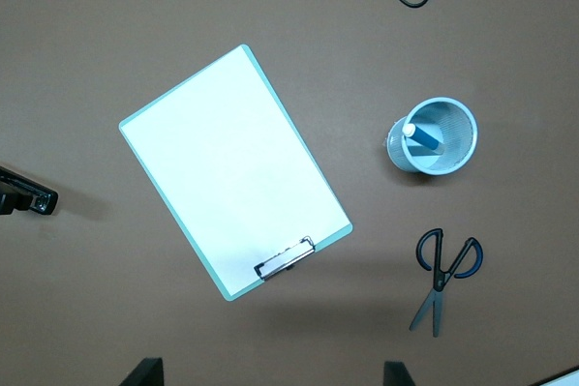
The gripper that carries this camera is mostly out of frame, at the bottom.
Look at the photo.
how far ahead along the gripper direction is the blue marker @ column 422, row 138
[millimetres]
About 312 millimetres

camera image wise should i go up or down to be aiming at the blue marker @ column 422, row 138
Up

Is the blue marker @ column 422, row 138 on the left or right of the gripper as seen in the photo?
Right

